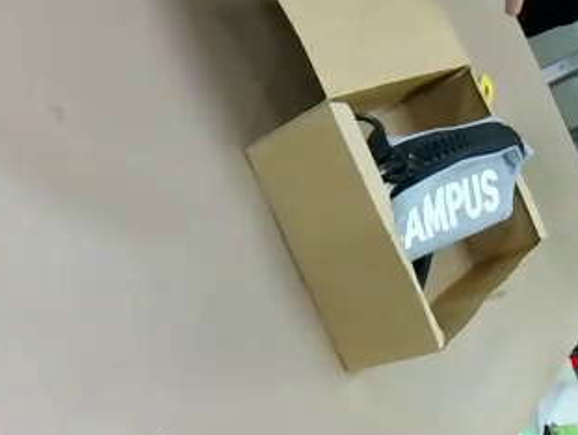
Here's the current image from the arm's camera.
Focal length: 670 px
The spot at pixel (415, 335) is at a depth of forty-four centimetres.
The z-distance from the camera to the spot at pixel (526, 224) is sixty centimetres.
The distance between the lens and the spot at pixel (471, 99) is sixty centimetres.
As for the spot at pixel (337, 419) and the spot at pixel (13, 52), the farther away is the spot at pixel (337, 419).
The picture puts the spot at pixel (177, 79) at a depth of forty-six centimetres.
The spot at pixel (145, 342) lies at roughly thirty-eight centimetres from the camera.
